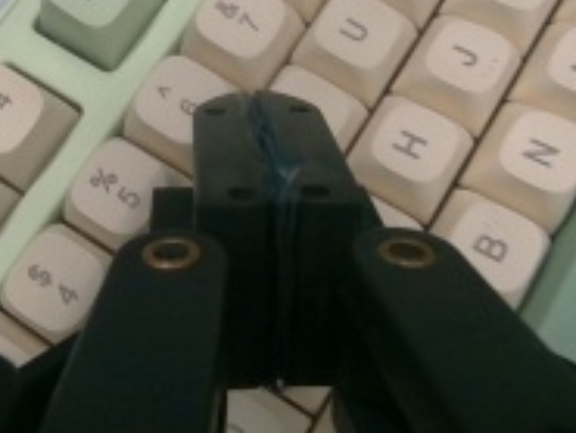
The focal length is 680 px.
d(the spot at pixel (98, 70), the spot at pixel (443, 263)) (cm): 8
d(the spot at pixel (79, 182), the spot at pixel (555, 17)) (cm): 9
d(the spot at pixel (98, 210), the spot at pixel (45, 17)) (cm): 4
